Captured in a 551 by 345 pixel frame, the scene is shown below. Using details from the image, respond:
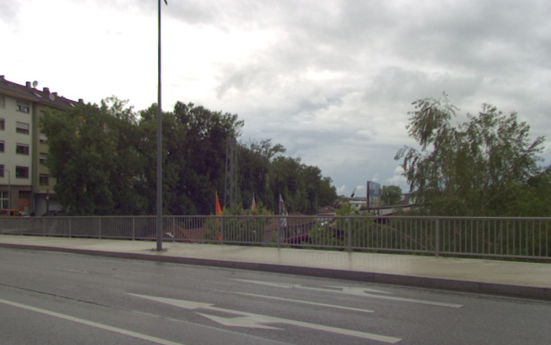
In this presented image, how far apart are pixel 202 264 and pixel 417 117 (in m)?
10.2

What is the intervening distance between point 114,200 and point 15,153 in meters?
20.6

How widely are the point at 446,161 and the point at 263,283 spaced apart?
10.3 m

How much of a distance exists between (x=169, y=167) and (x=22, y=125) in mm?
20791

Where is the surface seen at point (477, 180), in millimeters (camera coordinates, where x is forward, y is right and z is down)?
(19424, 7459, 301)

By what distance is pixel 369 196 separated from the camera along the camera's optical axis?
37.7m

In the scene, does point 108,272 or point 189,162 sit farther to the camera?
point 189,162

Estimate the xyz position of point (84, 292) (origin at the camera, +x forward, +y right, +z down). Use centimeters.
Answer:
(1082, -423, 259)

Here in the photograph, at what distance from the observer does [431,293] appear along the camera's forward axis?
31.9 ft

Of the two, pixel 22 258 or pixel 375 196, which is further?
pixel 375 196

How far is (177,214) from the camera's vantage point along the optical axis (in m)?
69.7

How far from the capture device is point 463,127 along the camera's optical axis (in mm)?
22318

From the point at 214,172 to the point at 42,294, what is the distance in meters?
66.9

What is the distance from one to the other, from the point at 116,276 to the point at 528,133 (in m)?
16.2

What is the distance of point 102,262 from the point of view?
55.2ft

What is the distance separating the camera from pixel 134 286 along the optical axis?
1173 centimetres

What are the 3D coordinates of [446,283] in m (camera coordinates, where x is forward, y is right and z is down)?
(10.39, 3.41, 2.17)

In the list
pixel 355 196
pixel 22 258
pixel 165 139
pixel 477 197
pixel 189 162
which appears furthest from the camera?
pixel 189 162

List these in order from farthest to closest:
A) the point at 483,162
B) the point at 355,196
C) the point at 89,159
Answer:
1. the point at 89,159
2. the point at 355,196
3. the point at 483,162

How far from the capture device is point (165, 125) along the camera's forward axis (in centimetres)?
6589

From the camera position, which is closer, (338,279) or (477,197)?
(338,279)

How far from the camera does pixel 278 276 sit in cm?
1206

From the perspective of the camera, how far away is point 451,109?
2035cm
